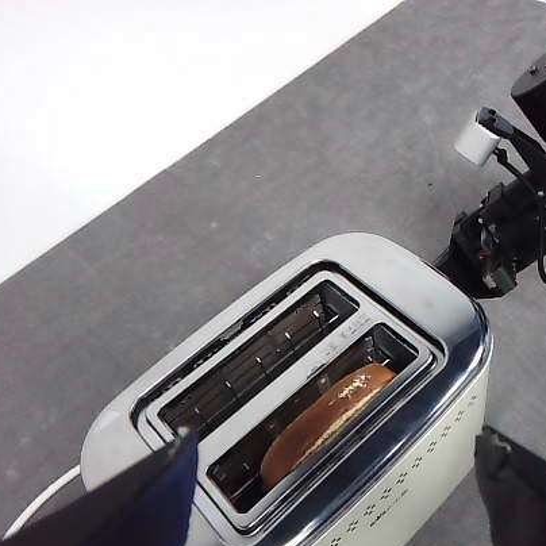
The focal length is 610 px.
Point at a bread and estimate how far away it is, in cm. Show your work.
Location: (345, 399)
Edge pixels: (260, 475), (382, 366)
Apparent size = √((382 − 260)² + (475 − 366)²) = 164 px
Actual size ≈ 9.8 cm
Depth = focal length × actual size ÷ apparent size = 610 × 9.8 ÷ 164 = 36.5 cm
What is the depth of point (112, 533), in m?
0.090
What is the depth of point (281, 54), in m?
0.834
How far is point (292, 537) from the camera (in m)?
0.318
